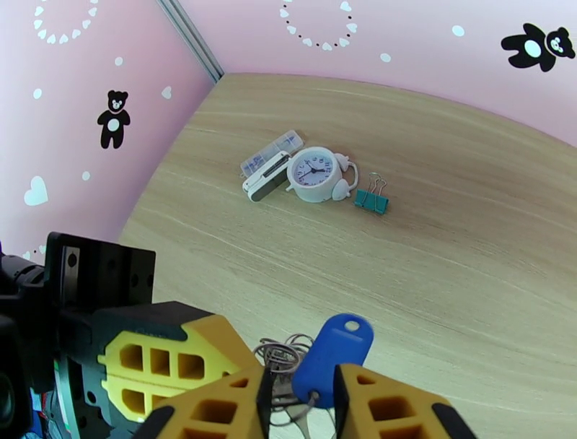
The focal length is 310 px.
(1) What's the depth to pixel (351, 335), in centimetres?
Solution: It's roughly 11.1 cm from the lens.
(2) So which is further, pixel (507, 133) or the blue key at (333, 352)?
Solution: Pixel (507, 133) is the farther one.
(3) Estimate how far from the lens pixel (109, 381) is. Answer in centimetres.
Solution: Roughly 8.7 cm.
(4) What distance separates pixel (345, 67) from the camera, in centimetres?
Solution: Pixel (345, 67) sits about 59.3 cm away.
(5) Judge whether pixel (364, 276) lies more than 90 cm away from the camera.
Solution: No
